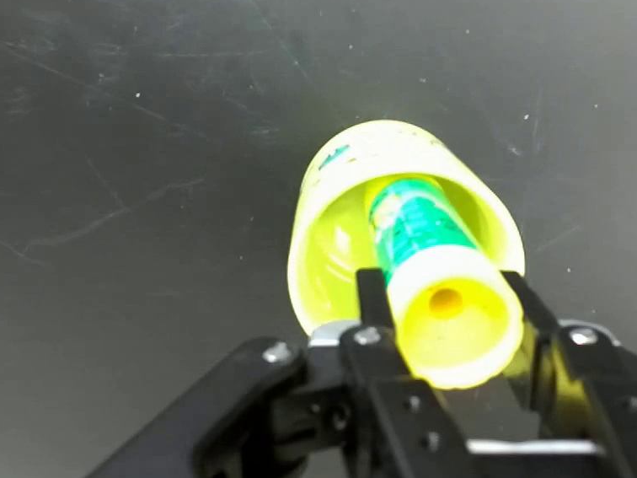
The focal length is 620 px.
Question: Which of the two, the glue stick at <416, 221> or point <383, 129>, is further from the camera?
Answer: That would be point <383, 129>.

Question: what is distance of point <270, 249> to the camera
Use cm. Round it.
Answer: Point <270, 249> sits about 32 cm away.

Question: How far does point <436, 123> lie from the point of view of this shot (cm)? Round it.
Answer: About 30 cm from the camera.

